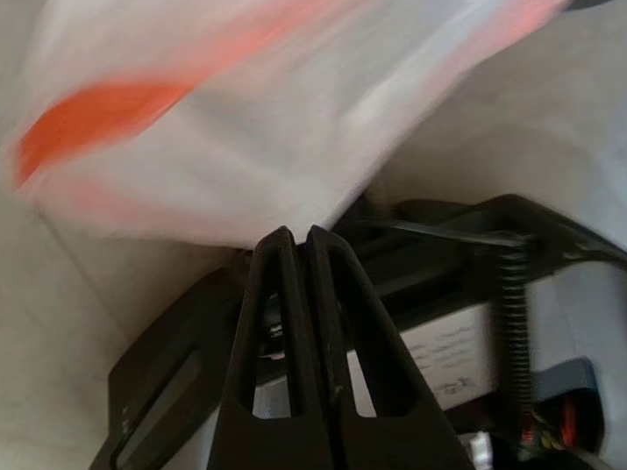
What's the z-distance of the spot at pixel (32, 86) from the camera? Answer in cm. Return JSON.
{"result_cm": 41.2}
Tell me the distance between the spot at pixel (497, 364) and the spot at pixel (601, 127). Answer in cm. Return JSON.
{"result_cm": 43.8}
The spot at pixel (446, 273) is how far from the camera? Answer in cm. Return JSON.
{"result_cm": 33.6}
Could you estimate how far the spot at pixel (601, 127) is from the camera? Answer in cm. Return JSON.
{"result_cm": 68.2}
Is it the case that the spot at pixel (584, 299) is closer to the camera than the spot at pixel (524, 174)? Return JSON.
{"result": true}
Distance, the spot at pixel (446, 273) to the spot at pixel (524, 174)? Answer in cm. Return JSON.
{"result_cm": 38.9}
